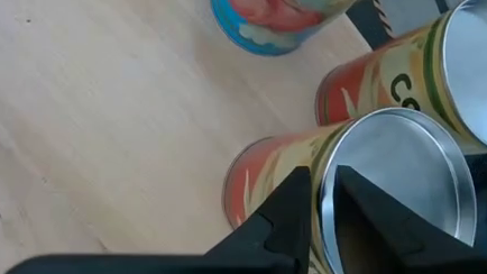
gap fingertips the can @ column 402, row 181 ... 3.2 cm
